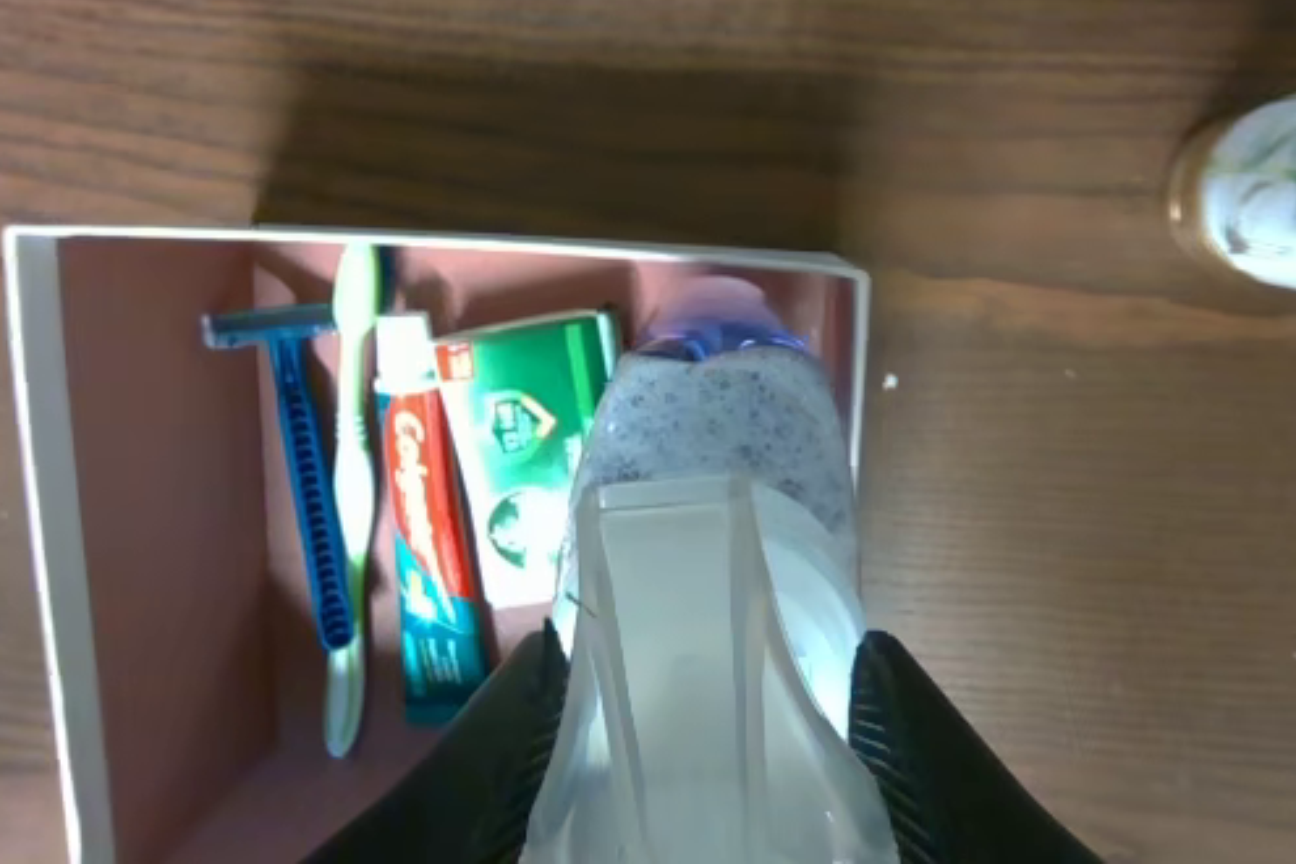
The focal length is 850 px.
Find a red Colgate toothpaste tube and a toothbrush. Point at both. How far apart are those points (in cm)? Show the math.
Red Colgate toothpaste tube: at (443, 655), depth ≈ 28.8 cm
Toothbrush: at (357, 270), depth ≈ 25.7 cm
Difference in the image plane ≈ 12.8 cm
Depth difference = 28.8 - 25.7 = 3.1 cm
Straight-line distance = sqrt(difference in the image plane^2 + depth difference^2) = sqrt(12.8^2 + 3.1^2) = 13.2 cm
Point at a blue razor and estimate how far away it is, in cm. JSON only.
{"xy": [281, 328], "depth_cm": 26.0}
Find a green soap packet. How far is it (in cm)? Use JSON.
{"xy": [524, 370], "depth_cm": 24.9}
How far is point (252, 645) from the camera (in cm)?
28.8
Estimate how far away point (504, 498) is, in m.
0.255
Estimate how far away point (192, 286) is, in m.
0.243
